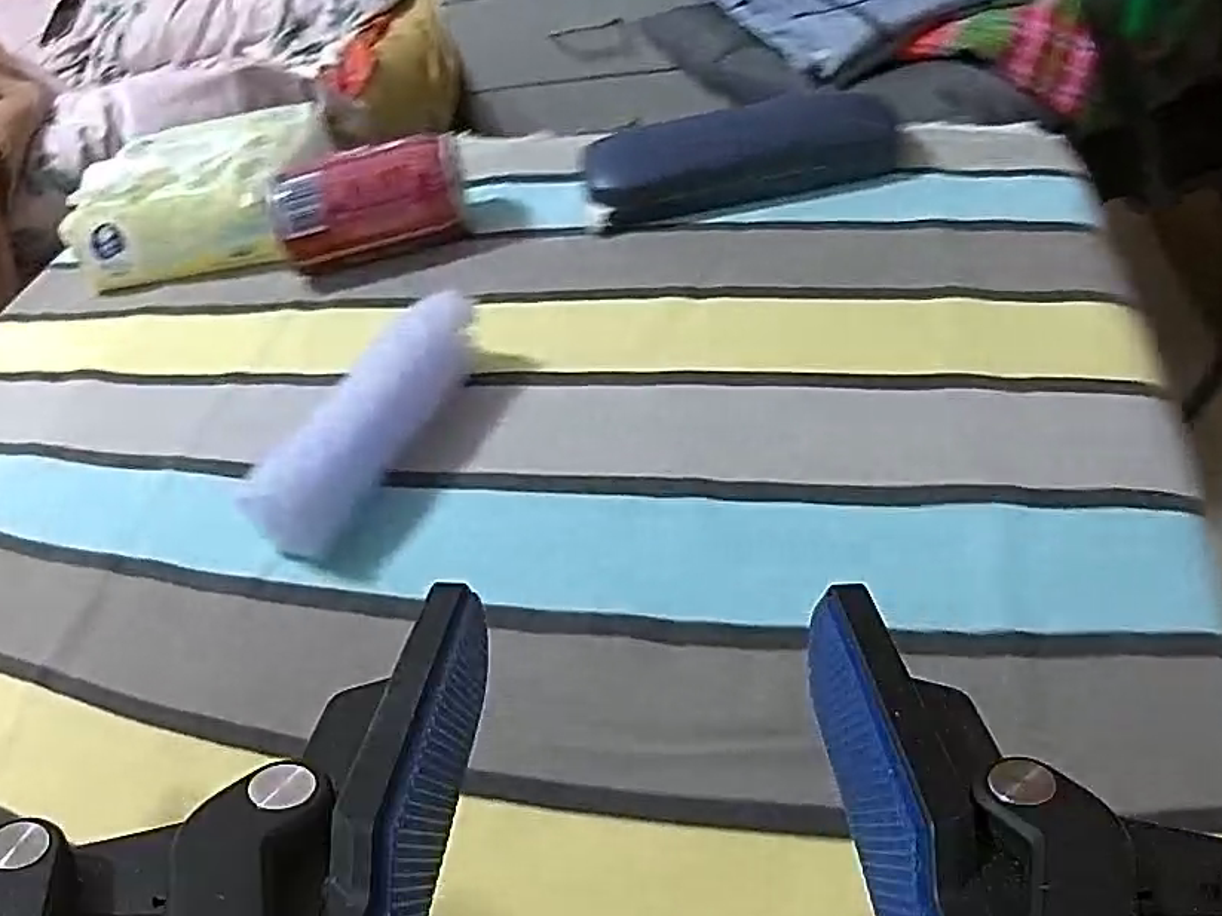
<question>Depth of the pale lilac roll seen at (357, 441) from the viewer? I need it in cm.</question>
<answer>The depth of the pale lilac roll seen at (357, 441) is 27.5 cm.</answer>
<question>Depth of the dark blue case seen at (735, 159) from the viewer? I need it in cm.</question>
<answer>From the lens, the dark blue case seen at (735, 159) is about 38.4 cm away.</answer>
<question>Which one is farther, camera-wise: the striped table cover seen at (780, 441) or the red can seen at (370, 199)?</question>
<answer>Of the striped table cover seen at (780, 441) and the red can seen at (370, 199), the more remote from the camera is the red can.</answer>
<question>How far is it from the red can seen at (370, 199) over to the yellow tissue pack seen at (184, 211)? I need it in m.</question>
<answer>The actual distance between the red can seen at (370, 199) and the yellow tissue pack seen at (184, 211) is close to 0.107 m.</answer>
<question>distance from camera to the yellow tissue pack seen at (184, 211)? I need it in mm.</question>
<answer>From the lens, the yellow tissue pack seen at (184, 211) is about 400 mm away.</answer>
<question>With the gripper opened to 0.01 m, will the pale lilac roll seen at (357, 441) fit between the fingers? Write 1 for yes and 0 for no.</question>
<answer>0</answer>
